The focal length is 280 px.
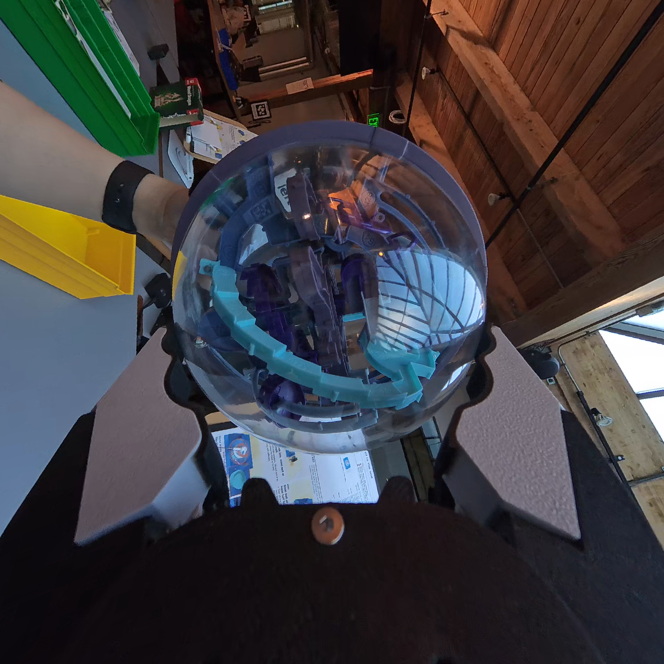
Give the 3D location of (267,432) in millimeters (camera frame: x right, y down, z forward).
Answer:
(-29, 45, 123)

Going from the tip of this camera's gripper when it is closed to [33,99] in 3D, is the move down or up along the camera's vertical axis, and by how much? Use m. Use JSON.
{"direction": "up", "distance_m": 0.409}

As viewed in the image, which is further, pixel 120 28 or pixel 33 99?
pixel 120 28

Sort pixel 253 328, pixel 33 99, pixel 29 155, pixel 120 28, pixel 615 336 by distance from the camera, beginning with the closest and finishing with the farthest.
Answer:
pixel 253 328, pixel 29 155, pixel 33 99, pixel 120 28, pixel 615 336

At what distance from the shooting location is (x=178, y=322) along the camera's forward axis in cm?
11.5

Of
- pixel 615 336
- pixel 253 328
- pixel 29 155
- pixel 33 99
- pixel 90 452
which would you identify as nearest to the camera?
pixel 90 452

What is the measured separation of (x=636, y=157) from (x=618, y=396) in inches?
86.11

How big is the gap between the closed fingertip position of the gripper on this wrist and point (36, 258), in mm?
556

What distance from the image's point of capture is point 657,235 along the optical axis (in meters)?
1.363

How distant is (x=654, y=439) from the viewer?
263.2 cm

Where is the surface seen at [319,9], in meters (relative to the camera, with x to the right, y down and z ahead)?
(-0.220, -5.781, 4.994)

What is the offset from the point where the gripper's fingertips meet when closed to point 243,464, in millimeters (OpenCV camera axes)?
(-196, 309, 469)

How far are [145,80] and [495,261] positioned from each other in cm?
348.2

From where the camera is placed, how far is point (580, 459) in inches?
2.56

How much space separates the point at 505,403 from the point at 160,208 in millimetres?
302

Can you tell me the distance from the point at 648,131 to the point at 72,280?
298.0 centimetres

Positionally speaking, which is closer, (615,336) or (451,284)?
(451,284)

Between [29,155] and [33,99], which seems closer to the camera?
[29,155]

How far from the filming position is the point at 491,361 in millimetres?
96

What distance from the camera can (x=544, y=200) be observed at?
257.4 cm

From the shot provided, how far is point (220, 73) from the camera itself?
341.6cm

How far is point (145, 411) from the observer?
7.8cm

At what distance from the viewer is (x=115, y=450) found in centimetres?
6.7

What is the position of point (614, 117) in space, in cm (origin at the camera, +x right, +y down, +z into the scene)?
(192.5, -146.0, 189.9)

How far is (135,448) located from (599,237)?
2847 millimetres

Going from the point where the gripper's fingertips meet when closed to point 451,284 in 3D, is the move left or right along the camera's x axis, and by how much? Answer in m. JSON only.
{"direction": "right", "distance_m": 0.048}

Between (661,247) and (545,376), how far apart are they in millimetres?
1451
